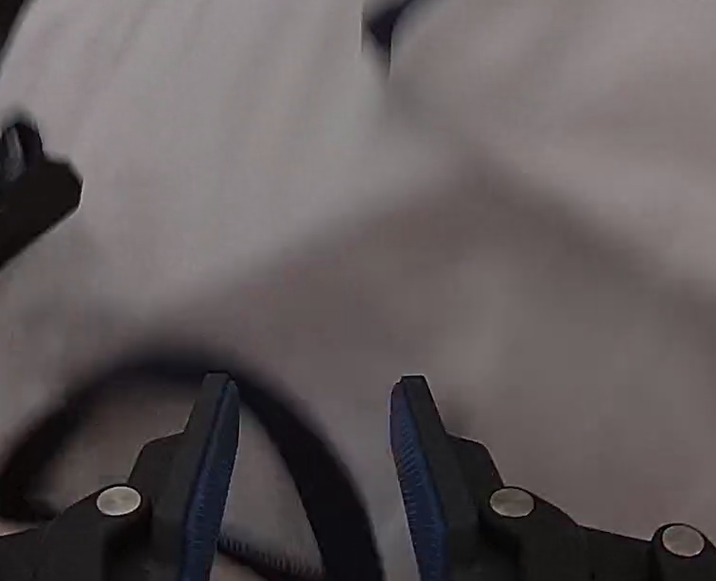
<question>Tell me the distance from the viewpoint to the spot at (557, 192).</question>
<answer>13.1 cm</answer>
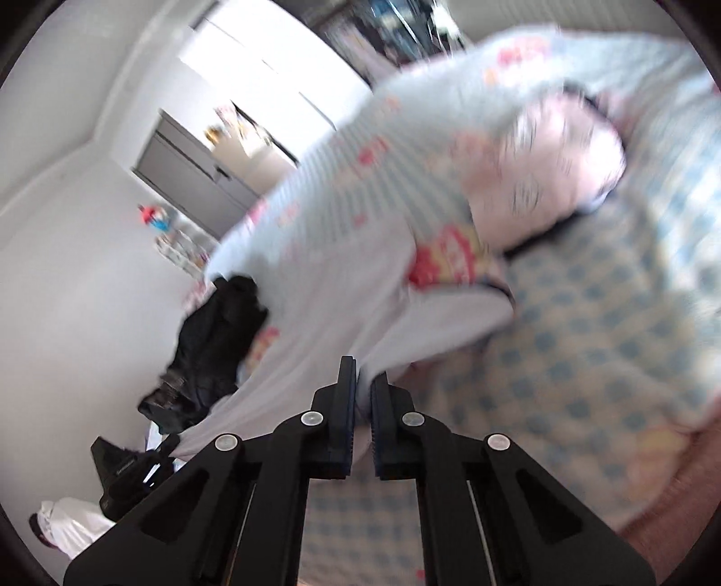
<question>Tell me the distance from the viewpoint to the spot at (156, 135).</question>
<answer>186.5 cm</answer>
